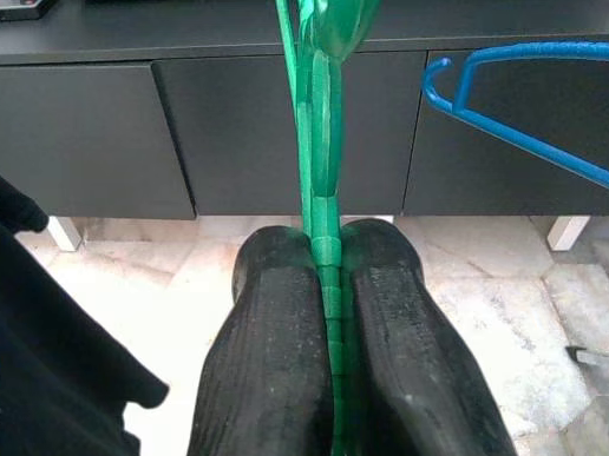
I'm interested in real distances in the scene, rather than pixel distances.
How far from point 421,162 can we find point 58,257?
2.806 ft

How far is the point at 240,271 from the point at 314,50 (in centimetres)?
4.2

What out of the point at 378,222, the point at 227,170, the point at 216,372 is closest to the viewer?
the point at 216,372

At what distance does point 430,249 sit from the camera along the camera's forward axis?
3.532 feet

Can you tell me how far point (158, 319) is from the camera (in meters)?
0.994

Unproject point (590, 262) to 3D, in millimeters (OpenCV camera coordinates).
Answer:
(608, 72, 1037)

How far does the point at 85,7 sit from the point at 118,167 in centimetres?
25.6

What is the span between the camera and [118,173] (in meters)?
0.820

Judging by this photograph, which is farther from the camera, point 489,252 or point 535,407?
point 489,252

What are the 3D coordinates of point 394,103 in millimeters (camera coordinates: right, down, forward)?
(128, -177, 679)

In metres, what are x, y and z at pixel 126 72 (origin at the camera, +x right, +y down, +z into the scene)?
(-0.249, -0.218, 0.657)

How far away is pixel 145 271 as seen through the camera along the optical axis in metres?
1.072

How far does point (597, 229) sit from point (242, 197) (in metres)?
0.802

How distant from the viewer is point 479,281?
3.349 ft

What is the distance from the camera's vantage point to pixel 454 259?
105.5 cm

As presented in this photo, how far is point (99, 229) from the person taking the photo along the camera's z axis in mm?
1156

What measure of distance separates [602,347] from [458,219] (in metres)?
0.377

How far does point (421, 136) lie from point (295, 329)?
0.694 metres

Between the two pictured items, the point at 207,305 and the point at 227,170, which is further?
the point at 207,305

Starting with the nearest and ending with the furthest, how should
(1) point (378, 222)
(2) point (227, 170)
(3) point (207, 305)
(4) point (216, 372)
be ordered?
(4) point (216, 372), (1) point (378, 222), (2) point (227, 170), (3) point (207, 305)

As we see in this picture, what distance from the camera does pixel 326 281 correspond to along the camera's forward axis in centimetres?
8.8

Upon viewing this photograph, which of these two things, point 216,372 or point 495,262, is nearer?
point 216,372

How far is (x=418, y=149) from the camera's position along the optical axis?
0.738 m
